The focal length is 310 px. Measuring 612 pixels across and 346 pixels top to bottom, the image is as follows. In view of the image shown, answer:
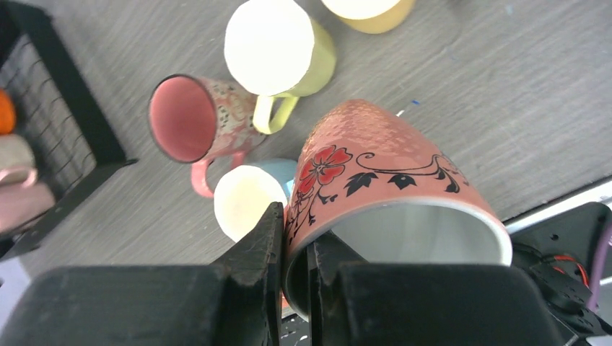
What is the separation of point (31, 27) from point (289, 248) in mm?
577

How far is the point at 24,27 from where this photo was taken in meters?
0.442

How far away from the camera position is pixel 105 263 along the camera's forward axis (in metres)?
0.572

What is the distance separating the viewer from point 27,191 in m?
0.526

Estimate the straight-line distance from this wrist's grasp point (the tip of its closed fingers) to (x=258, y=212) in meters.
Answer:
0.175

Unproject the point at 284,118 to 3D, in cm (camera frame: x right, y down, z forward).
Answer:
(-1.8, -6.1, 32.6)

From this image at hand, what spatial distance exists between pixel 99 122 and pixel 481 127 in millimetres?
503

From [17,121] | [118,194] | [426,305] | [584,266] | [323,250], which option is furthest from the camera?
[17,121]

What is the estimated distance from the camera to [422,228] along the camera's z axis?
0.138 meters

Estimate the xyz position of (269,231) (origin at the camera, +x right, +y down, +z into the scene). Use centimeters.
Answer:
(-1.1, 1.9, 10.8)

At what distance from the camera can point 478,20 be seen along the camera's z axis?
0.299 m

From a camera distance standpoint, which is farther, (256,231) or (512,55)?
(512,55)

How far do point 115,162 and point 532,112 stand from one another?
52.0 centimetres

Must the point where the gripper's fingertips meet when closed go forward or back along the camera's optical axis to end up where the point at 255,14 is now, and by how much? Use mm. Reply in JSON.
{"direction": "forward", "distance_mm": 114}

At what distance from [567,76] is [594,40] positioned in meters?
0.033

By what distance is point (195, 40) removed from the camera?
0.415 m

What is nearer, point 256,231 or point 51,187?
point 256,231

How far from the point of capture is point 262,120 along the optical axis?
0.290m

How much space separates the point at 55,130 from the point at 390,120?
59.7cm

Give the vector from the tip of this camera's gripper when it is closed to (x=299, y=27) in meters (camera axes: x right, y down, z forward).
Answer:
(0.001, -0.139, 0.102)

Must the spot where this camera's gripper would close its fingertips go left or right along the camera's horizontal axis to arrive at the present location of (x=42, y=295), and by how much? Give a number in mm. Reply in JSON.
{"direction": "left", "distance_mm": 24}

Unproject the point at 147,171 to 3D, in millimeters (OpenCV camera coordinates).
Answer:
(-244, -8, 490)

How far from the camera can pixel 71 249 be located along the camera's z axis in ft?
1.966

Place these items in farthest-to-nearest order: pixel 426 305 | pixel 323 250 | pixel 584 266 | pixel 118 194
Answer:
pixel 118 194 → pixel 584 266 → pixel 323 250 → pixel 426 305

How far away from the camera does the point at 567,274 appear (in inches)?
11.91

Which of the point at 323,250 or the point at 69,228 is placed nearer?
the point at 323,250

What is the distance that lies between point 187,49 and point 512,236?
453 millimetres
